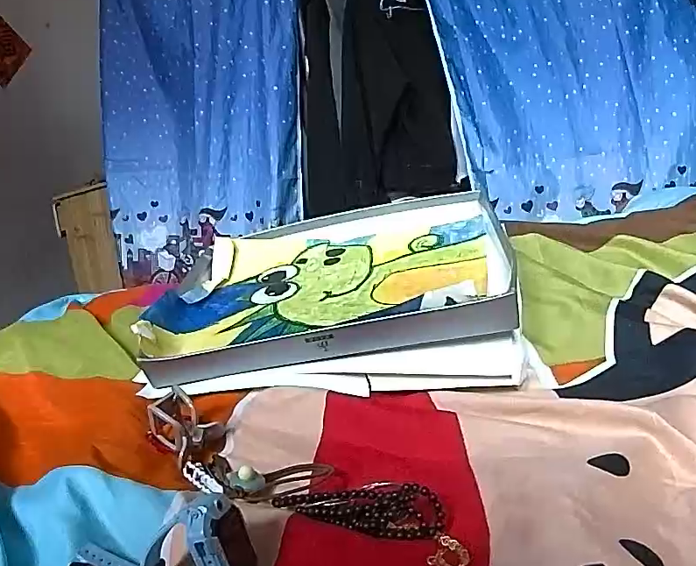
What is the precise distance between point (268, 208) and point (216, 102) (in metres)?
0.321

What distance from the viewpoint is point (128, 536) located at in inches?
11.18

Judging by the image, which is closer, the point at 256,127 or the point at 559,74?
the point at 559,74

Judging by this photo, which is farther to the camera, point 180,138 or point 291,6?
point 180,138

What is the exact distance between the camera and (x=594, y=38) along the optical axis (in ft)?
3.480

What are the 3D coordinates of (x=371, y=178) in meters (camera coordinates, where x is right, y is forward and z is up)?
(0.057, 1.311, 0.260)

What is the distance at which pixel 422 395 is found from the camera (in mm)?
429

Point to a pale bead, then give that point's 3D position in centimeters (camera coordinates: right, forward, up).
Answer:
(249,477), at (-6.8, 34.5, -13.1)

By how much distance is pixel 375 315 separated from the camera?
42.5 centimetres

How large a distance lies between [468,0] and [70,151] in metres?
2.241

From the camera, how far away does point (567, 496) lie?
266mm

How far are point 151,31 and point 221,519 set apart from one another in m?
1.476

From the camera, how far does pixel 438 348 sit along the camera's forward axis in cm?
43.7

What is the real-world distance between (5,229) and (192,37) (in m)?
1.495

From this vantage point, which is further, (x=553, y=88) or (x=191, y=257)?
(x=191, y=257)

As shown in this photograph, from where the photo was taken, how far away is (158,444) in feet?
1.353

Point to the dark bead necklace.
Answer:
(383, 511)

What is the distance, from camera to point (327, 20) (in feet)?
4.071

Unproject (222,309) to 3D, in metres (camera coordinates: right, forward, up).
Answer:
(-0.138, 0.586, -0.027)
